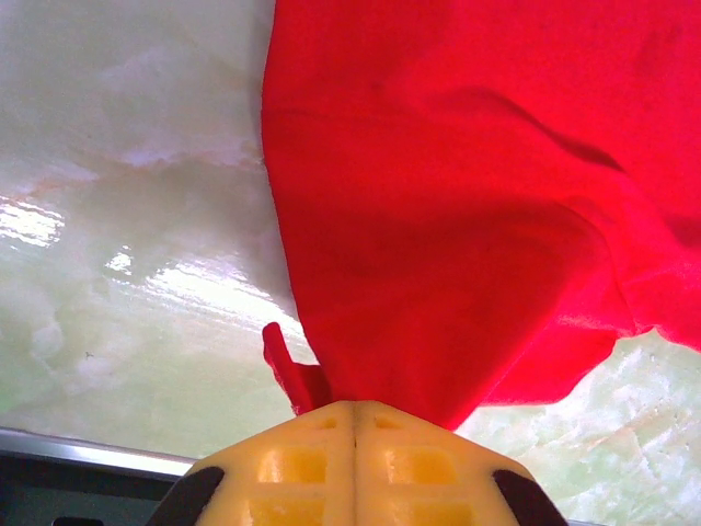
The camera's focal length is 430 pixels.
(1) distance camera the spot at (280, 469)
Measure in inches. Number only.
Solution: 2.8
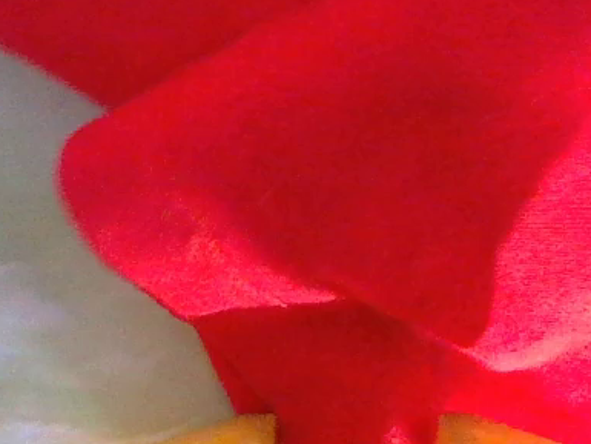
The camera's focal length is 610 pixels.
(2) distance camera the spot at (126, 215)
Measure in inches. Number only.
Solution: 2.8
